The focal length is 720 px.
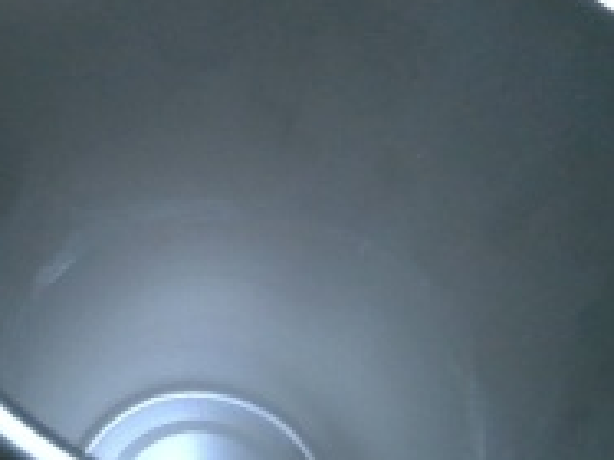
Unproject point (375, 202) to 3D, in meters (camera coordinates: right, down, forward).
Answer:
(0.010, -0.005, 0.119)

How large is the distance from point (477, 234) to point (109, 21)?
0.06 meters

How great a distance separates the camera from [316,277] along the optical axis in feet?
0.43

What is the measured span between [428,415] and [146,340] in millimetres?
53

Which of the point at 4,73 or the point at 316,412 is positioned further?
the point at 316,412

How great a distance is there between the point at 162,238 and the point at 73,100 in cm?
3.5

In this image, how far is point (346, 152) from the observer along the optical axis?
117 millimetres

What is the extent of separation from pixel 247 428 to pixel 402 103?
0.08 m

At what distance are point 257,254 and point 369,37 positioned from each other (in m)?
0.04

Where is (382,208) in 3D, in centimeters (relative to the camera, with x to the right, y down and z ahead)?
(1.2, -0.4, 11.9)

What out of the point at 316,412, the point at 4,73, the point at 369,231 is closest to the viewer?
the point at 4,73

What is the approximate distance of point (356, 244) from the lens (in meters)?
0.12

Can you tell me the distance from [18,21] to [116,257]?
1.97 inches

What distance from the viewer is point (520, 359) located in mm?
103

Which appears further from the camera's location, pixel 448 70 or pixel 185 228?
pixel 185 228

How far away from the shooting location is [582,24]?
0.09 m

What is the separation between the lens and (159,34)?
0.10 m

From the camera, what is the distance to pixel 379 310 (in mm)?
127

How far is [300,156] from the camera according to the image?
0.12 m

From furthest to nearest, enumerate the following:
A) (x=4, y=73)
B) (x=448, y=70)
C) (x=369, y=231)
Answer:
(x=369, y=231) → (x=448, y=70) → (x=4, y=73)

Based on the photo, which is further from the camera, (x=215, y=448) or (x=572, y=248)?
(x=215, y=448)

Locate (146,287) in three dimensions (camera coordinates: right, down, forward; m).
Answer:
(-0.030, 0.011, 0.128)

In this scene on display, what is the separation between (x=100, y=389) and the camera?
0.13m
